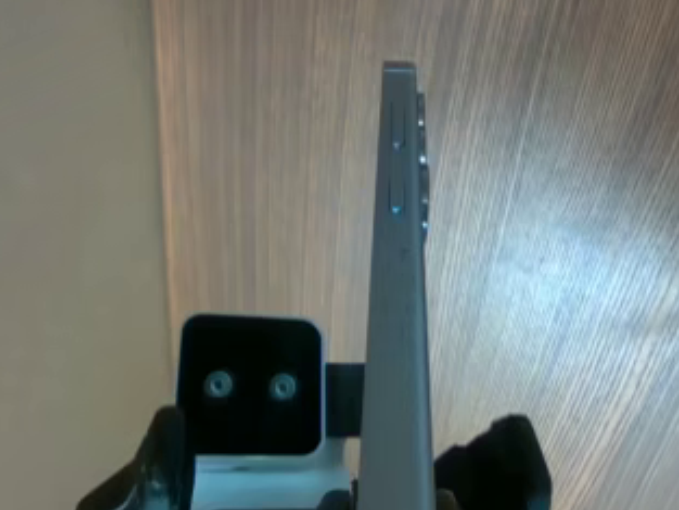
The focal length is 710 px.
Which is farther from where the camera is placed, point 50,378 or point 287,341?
point 50,378

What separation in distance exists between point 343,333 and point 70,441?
0.294 meters

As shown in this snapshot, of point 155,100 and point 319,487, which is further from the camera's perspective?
point 155,100

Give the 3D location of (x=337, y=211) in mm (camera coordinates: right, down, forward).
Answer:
(0, -28, 458)

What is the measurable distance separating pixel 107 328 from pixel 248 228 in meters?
0.172

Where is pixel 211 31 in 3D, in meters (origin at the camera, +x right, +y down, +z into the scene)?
(-0.082, -0.144, 0.463)

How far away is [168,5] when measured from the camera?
481 mm

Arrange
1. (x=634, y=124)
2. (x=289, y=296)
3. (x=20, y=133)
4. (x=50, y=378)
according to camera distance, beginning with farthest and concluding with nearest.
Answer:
(x=50, y=378) > (x=289, y=296) > (x=20, y=133) > (x=634, y=124)

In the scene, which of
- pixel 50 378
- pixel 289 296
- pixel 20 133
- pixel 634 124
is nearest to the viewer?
pixel 634 124

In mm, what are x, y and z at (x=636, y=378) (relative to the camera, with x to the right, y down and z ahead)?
(159, 66, 363)

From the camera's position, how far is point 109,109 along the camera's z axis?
50.9 cm

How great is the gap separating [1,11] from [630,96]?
13.71 inches

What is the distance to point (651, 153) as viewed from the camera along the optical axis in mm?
309

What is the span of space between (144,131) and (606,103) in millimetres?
354

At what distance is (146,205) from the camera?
58.1cm

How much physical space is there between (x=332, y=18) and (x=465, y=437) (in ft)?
0.917

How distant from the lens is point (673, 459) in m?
0.368

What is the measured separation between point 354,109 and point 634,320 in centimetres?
19.5

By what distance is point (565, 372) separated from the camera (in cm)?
39.2

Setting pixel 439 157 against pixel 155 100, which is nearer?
pixel 439 157

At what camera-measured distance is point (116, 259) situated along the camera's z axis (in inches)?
22.88

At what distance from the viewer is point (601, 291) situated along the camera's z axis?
13.97 inches

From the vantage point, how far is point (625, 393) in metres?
0.371
